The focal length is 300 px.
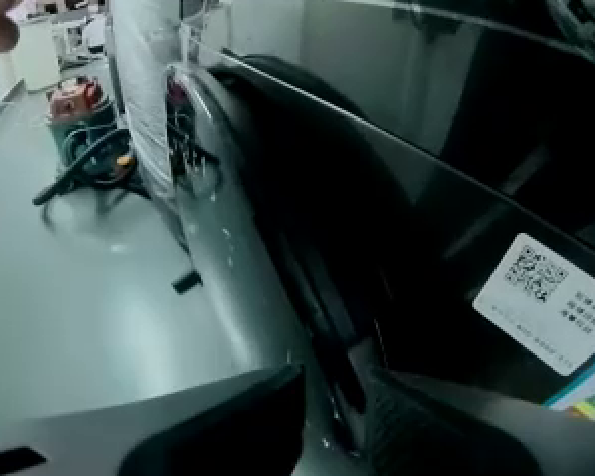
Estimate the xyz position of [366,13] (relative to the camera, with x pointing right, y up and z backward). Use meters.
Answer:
(0.022, 0.078, -0.087)

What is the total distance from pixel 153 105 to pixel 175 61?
143 millimetres

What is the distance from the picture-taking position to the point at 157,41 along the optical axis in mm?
611

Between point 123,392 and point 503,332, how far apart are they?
94.2 cm

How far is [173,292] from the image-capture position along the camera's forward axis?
36.86 inches

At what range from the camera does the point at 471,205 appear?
0.08 meters

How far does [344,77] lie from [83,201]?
4.928 ft

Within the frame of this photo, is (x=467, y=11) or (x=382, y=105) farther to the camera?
(x=382, y=105)

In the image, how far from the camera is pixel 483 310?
89mm

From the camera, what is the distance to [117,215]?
3.867 ft

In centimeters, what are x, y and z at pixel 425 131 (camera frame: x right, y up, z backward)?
(4.0, 3.4, -8.7)

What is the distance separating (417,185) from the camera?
9.7cm

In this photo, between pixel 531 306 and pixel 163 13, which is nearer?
pixel 531 306

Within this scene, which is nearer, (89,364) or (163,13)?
(163,13)

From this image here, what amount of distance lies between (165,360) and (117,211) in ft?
2.32

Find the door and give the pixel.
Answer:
(286, 235)

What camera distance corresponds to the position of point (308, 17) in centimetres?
11.2

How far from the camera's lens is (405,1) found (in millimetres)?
74
